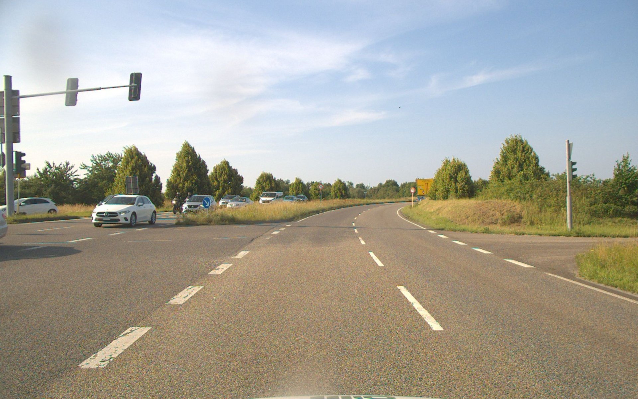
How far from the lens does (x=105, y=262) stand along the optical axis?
12.2 meters

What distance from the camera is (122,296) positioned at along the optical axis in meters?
8.14

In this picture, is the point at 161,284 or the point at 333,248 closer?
the point at 161,284

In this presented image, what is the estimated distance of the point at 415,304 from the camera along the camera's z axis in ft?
25.5

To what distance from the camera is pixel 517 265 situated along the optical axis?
12869 mm

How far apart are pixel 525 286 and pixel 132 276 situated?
23.9ft

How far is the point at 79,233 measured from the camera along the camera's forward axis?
68.3 feet

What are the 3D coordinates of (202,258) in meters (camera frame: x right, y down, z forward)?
(-2.98, 1.46, 13.20)

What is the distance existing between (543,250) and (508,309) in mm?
9677

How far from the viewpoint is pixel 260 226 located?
87.2ft

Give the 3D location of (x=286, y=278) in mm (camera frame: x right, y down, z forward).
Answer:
(-721, 1492, 10199)

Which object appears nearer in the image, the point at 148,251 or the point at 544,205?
the point at 148,251

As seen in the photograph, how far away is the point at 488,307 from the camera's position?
304 inches

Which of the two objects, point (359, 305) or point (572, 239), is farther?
point (572, 239)

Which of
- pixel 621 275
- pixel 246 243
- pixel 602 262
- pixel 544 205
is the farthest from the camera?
pixel 544 205

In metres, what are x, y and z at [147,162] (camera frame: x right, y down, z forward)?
(-22.30, -4.13, 67.72)

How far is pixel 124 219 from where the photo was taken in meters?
24.7

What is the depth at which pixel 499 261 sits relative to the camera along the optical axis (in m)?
13.7

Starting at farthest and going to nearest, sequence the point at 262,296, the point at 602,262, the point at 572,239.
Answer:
the point at 572,239 > the point at 602,262 > the point at 262,296

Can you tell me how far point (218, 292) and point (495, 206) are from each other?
2619cm

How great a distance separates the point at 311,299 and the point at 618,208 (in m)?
26.3

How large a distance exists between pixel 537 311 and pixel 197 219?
22.2 m

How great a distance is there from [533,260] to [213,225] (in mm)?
16946
